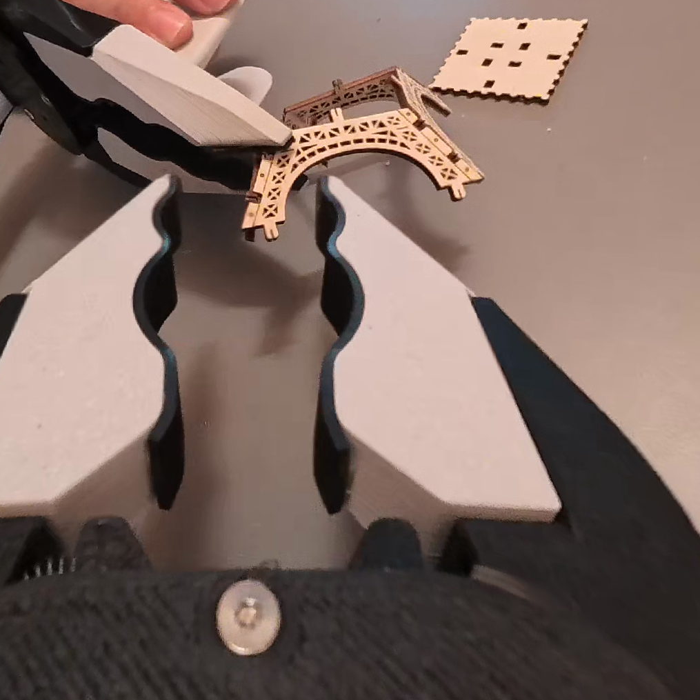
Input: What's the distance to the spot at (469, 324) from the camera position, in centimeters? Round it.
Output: 9cm
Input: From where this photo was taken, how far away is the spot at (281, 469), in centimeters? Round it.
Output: 17cm
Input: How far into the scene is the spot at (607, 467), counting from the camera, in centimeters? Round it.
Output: 8cm
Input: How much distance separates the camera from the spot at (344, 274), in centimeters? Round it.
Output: 10cm
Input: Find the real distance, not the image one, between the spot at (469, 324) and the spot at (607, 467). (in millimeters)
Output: 26mm
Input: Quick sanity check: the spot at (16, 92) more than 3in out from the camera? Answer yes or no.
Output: Yes
